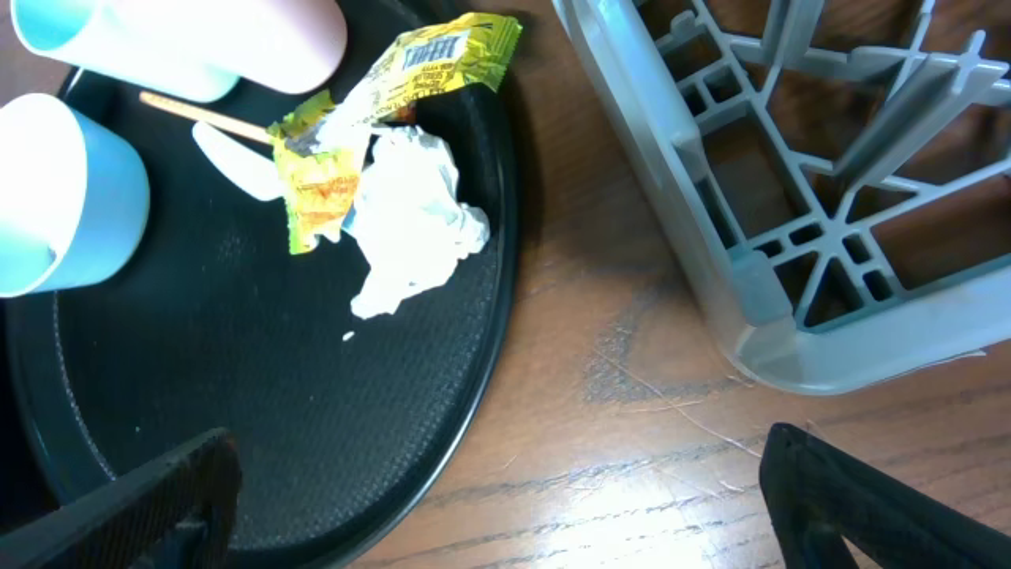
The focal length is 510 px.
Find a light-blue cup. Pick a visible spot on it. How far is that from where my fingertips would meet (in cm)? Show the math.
Where the fingertips would meet: at (499, 470), depth ≈ 9.5 cm
Light-blue cup: at (97, 220), depth ≈ 27.7 cm
Forward = object depth - fingertip depth = 27.7 - 9.5 = 18.2 cm
Right of the fingertips ≈ -22.0 cm
Down from the fingertips ≈ -6.8 cm
Distance = √(forward² + right² + down²) = √(18.2² + (-22.0)² + (-6.8)²) = 29.4 cm
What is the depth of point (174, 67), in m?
0.259
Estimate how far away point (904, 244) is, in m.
0.177
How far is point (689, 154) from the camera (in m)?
0.118
